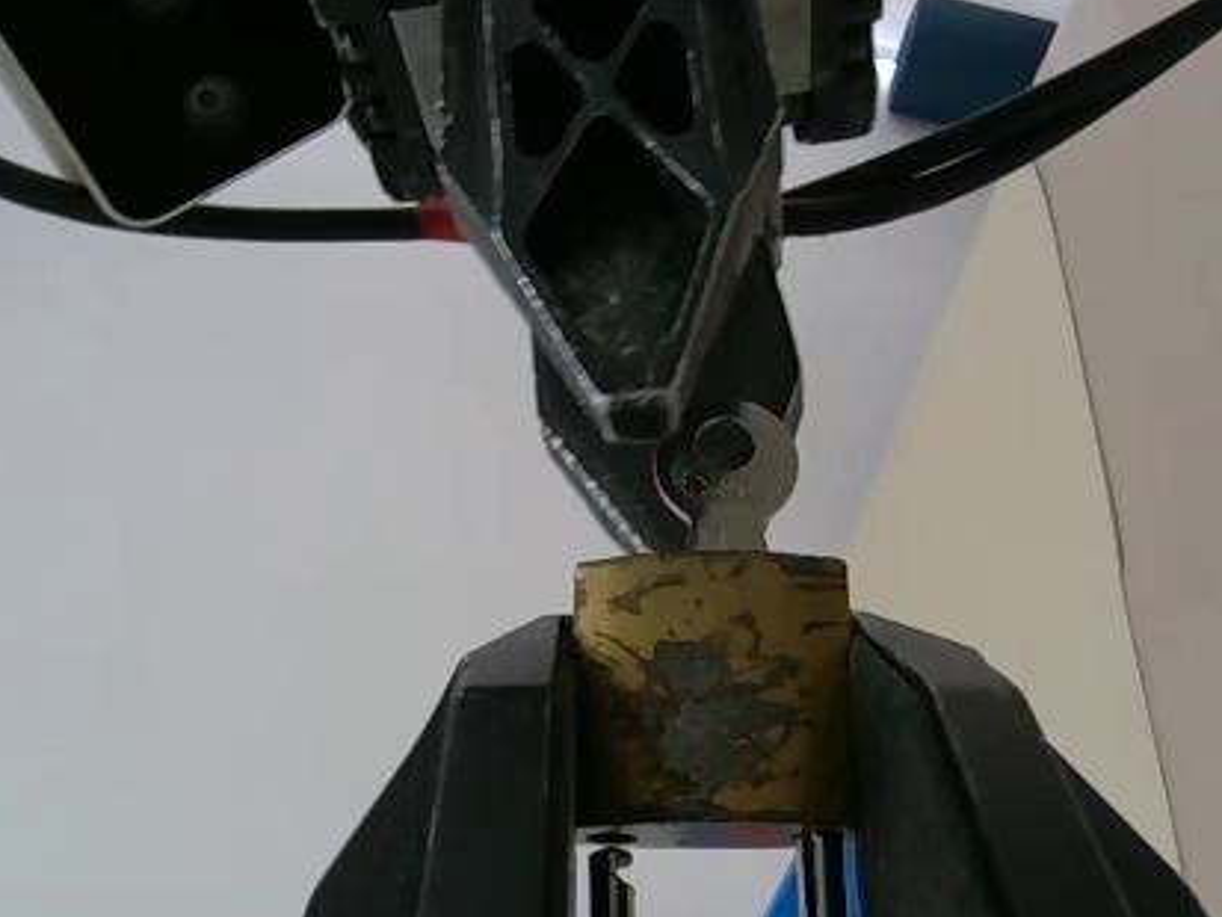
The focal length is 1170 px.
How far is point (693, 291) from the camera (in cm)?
9.1
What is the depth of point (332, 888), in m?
0.067
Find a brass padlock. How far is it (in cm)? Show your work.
Position in the image: (708, 717)
Edge pixels: (710, 551), (715, 823)
Apparent size = √((715 - 710)² + (823 - 551)²) = 272 px
Actual size ≈ 2.1 cm
Depth = focal length · actual size / apparent size = 1170 · 2.1 / 272 = 9.0 cm
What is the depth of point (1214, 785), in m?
0.334
